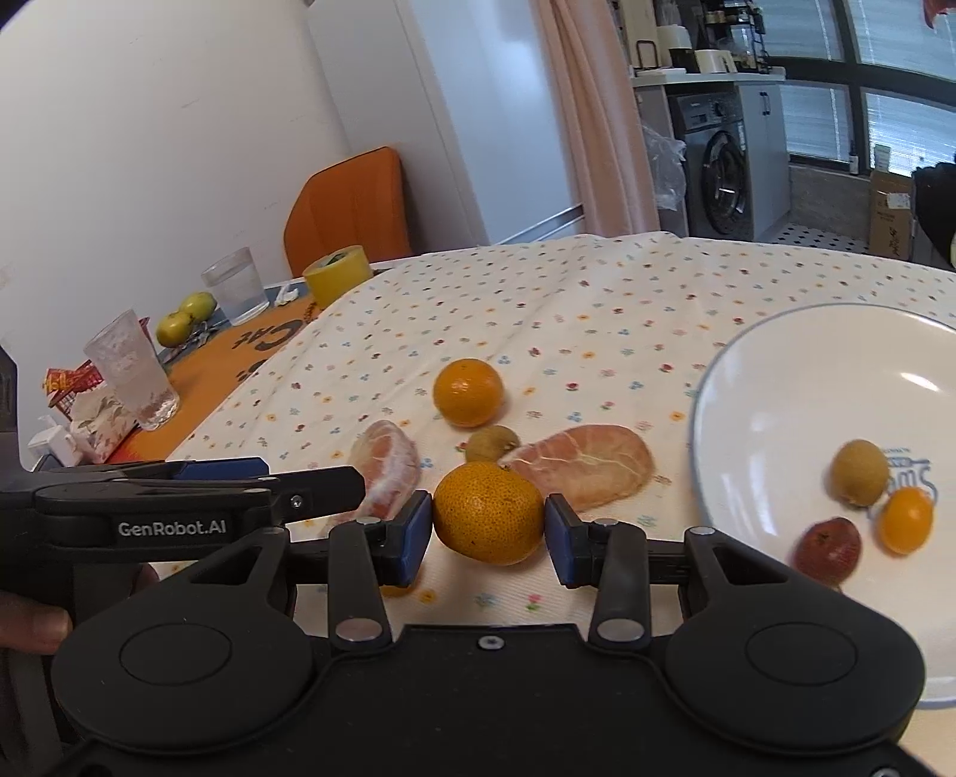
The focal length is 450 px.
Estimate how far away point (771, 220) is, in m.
1.836
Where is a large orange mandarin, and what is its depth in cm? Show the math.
Location: (466, 392)
Endpoints: (432, 393), (503, 393)
Size in the image = 503 - 432 = 71 px
True size ≈ 3.9 cm
Distance = focal length * true size / size in the image = 450 * 3.9 / 71 = 24.7 cm
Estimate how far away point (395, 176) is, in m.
0.947
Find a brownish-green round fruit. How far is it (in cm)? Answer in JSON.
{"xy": [861, 468], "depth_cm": 12.5}
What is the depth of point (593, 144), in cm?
99.1
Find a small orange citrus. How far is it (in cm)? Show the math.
Location: (486, 511)
Endpoints: (468, 556), (508, 470)
Size in the image = sqrt((508 - 468)^2 + (556 - 470)^2) = 95 px
True size ≈ 2.9 cm
Distance = focal length * true size / size in the image = 450 * 2.9 / 95 = 13.7 cm
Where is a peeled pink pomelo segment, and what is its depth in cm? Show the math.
Location: (596, 465)
Endpoints: (568, 429), (596, 506)
Size in the image = sqrt((596 - 568)^2 + (506 - 429)^2) = 82 px
True size ≈ 3.6 cm
Distance = focal length * true size / size in the image = 450 * 3.6 / 82 = 19.8 cm
